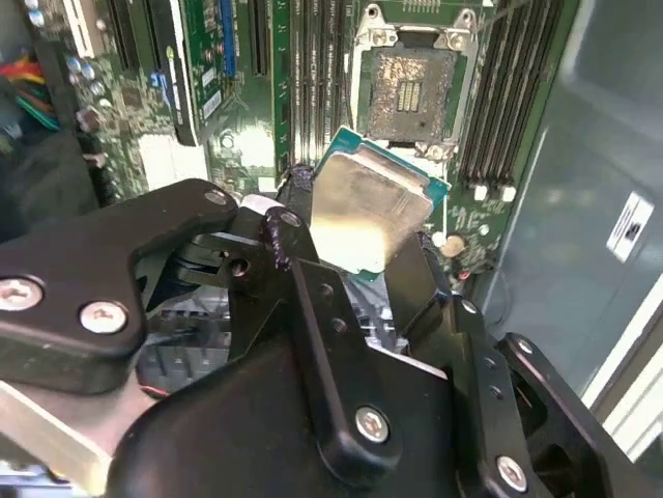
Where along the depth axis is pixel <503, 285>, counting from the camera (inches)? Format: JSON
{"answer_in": 12.7}
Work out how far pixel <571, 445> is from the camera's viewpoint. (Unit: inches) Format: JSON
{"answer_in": 3.5}
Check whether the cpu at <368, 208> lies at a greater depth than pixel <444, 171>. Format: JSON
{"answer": false}
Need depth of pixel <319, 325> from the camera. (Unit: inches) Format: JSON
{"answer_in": 2.9}
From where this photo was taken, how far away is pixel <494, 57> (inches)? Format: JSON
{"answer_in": 9.8}
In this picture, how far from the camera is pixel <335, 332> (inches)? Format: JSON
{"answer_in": 3.0}
